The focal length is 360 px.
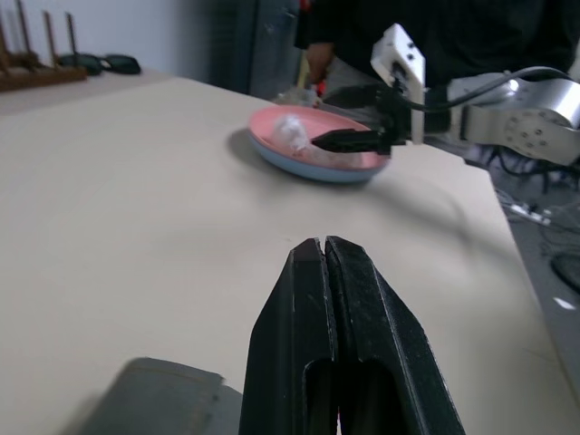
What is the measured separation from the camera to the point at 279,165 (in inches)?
16.29

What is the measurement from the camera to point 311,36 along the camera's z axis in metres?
0.855

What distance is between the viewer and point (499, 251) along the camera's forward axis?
38.2 cm

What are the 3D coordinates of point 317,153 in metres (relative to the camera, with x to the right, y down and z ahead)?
(0.033, -0.079, 0.432)

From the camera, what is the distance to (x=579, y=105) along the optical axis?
0.320m

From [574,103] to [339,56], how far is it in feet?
2.005

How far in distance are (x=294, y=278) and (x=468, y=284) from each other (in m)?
0.305

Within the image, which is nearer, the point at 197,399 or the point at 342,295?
the point at 342,295

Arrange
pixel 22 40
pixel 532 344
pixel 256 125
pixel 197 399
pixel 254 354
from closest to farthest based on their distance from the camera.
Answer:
1. pixel 254 354
2. pixel 197 399
3. pixel 532 344
4. pixel 256 125
5. pixel 22 40

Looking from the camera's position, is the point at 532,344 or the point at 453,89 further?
the point at 453,89

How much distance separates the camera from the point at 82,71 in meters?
0.627

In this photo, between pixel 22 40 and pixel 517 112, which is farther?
pixel 22 40

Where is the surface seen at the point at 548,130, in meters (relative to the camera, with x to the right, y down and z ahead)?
(0.239, -0.082, 0.326)

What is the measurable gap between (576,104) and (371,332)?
377mm

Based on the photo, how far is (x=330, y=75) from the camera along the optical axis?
869 mm

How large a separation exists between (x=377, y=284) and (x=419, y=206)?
0.384 meters

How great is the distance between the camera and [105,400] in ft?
0.469

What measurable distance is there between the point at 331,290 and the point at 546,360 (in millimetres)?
281

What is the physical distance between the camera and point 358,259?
0.263 ft

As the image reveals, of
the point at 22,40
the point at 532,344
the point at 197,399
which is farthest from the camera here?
the point at 22,40

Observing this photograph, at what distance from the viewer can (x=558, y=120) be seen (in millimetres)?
319

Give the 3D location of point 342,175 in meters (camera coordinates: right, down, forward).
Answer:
(0.059, -0.050, 0.409)
